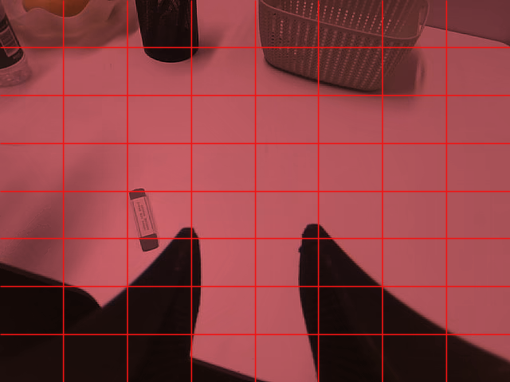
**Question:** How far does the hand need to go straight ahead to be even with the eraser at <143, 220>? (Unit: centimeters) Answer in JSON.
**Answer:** {"result_cm": 21.9}

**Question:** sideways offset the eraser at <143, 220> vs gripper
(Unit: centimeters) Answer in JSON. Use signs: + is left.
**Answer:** {"left_cm": 9.9}

